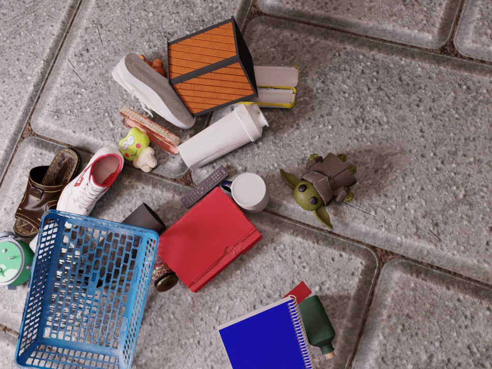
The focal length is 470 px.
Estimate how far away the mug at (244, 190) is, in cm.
110.6
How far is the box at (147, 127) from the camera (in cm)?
120.7
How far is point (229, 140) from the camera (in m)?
1.103
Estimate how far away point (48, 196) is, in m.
1.186
